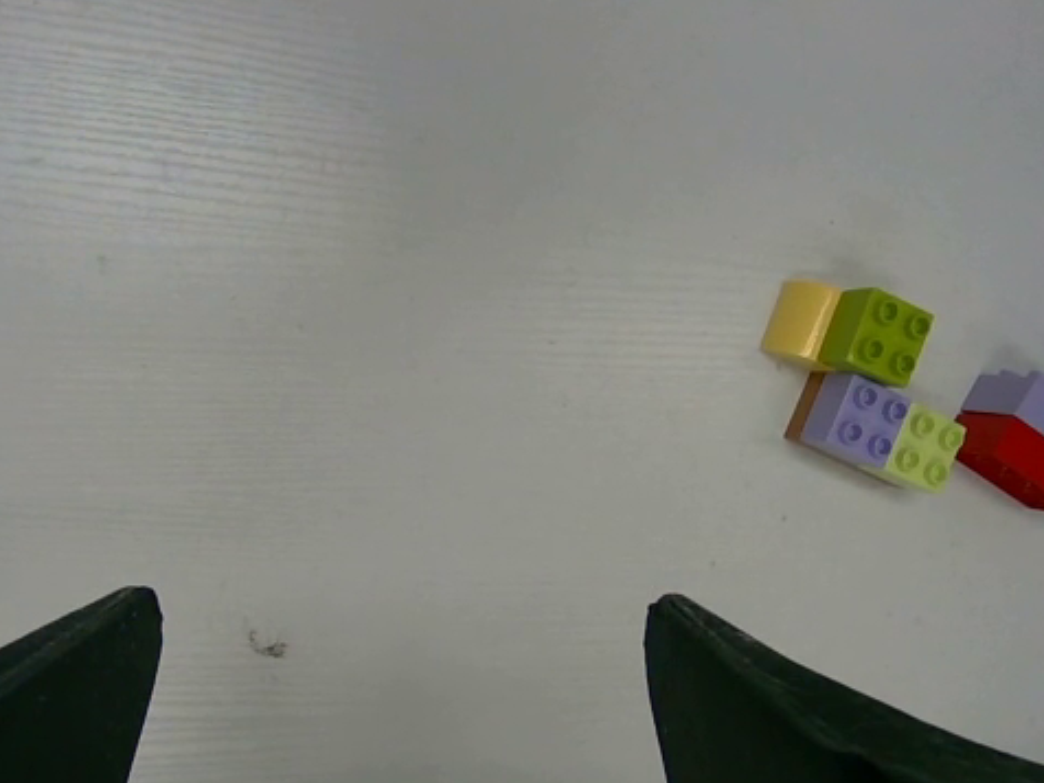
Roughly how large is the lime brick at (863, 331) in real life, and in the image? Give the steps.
Real size ~ 3.7 cm
Endpoints: (831, 319), (919, 353)
Size in the image = sqrt((919 - 831)**2 + (353 - 319)**2) = 94 px
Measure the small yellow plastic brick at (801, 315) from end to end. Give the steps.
Real size ~ 3.5 cm
Endpoints: (790, 361), (811, 280)
Size in the image = sqrt((811 - 790)**2 + (361 - 280)**2) = 84 px
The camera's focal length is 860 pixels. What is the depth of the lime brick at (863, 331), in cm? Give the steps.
Distance = focal length * real size / size in the image = 860 * 3.7 / 94 = 33.9 cm
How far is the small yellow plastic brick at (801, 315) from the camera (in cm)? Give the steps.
Distance = focal length * real size / size in the image = 860 * 3.5 / 84 = 35.8 cm
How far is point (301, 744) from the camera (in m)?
0.358
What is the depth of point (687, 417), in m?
0.370
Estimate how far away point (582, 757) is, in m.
0.385
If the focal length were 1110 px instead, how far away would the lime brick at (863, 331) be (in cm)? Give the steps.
Distance = focal length * real size / size in the image = 1110 * 3.7 / 94 = 43.7 cm
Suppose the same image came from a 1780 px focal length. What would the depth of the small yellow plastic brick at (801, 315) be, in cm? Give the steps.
Distance = focal length * real size / size in the image = 1780 * 3.5 / 84 = 74.2 cm
